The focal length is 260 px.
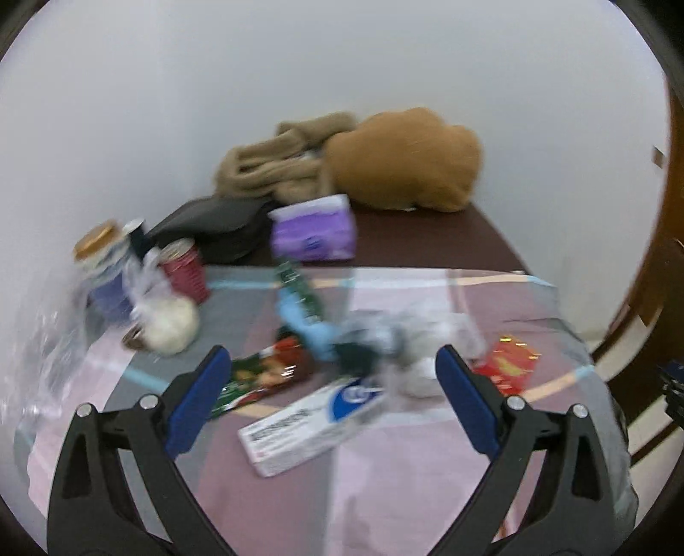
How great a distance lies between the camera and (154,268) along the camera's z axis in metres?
0.300

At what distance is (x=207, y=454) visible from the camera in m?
0.187

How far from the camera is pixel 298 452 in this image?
0.184 meters

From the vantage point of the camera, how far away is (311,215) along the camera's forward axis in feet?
1.429

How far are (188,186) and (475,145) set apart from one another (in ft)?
3.163

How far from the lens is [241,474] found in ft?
0.570

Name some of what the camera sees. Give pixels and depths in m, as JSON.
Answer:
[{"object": "blue glove", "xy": [308, 325], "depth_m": 0.280}, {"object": "red packet", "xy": [509, 364], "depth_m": 0.220}, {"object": "green wrapper", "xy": [261, 377], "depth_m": 0.245}, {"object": "brown plush", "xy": [406, 163], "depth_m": 0.530}, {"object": "purple pack", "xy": [316, 231], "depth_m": 0.420}, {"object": "table", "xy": [419, 244], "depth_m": 0.474}]

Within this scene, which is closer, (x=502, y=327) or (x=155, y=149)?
(x=502, y=327)

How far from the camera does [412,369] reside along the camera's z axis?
23.0cm

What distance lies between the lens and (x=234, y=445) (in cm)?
19.8

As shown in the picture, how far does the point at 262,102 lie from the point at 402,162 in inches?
18.63

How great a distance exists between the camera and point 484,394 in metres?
0.071

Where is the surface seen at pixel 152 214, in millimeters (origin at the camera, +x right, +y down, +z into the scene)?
(-635, -215, 754)

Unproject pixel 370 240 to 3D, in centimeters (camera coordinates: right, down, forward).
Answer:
(7.5, -6.7, 49.5)

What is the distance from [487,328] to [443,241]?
234mm

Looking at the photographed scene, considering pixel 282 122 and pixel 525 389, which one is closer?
pixel 525 389

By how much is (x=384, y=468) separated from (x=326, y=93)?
0.819 metres

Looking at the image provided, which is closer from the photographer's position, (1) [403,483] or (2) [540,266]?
(1) [403,483]
